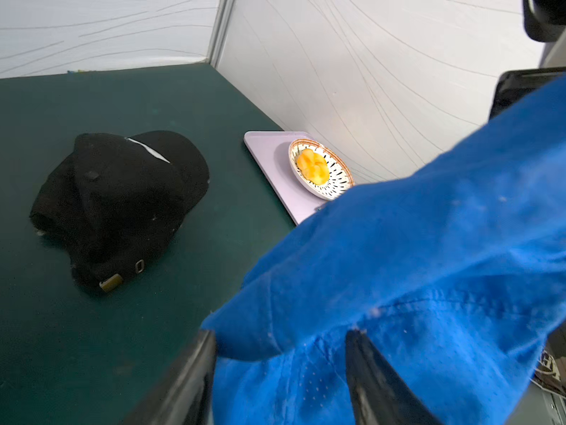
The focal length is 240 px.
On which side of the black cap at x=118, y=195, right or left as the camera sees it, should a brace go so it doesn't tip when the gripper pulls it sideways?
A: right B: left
A: right
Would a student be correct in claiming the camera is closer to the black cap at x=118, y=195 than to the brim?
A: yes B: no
A: yes
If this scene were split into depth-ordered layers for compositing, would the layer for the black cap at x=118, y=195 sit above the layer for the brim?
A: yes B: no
A: yes
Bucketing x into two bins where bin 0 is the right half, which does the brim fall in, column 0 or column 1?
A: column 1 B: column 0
A: column 1
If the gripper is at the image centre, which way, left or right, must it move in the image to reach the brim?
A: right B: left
B: left
